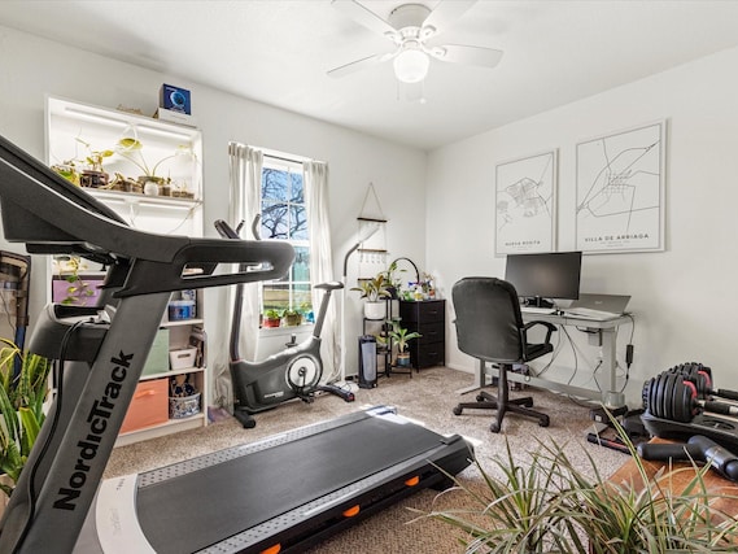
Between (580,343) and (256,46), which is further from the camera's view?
(580,343)

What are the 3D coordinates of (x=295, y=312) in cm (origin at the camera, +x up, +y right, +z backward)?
(-34, -71, -370)

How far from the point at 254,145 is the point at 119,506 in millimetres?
2850

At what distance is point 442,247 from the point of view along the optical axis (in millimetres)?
4625

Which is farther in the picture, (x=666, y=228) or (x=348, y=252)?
(x=348, y=252)

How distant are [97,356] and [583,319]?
2898mm

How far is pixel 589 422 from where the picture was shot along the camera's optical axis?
2.82 meters

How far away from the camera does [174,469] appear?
182 cm

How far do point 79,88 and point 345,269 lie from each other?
248 cm

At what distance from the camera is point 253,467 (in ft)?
5.97

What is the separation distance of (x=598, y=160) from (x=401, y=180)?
2111mm

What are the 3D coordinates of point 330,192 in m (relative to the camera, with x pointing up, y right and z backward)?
(0.88, -0.40, -3.97)

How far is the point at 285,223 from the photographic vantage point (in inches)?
151

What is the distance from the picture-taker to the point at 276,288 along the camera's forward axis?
3.78 m

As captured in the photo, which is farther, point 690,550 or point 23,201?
point 23,201

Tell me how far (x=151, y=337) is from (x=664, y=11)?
311 cm

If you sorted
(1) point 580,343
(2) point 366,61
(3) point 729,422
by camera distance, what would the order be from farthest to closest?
(1) point 580,343, (2) point 366,61, (3) point 729,422

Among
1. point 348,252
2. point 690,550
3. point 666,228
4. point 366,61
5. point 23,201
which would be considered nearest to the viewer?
point 690,550

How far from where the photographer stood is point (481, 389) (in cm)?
361

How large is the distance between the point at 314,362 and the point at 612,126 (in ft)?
10.6

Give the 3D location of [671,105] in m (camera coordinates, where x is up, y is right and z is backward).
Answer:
(1.31, 2.31, -2.83)

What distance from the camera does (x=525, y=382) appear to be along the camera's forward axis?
3204 millimetres

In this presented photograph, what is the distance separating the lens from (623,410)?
8.77 ft
